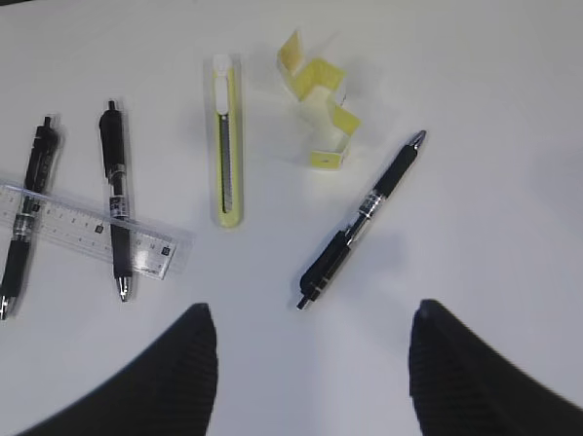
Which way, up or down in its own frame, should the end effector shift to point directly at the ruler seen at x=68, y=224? Down.
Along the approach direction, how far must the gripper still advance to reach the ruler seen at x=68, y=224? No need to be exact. ~20 centimetres.
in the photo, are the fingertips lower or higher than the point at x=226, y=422 Higher.
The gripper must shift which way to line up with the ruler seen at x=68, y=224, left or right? Left.
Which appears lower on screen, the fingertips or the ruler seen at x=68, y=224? The fingertips.
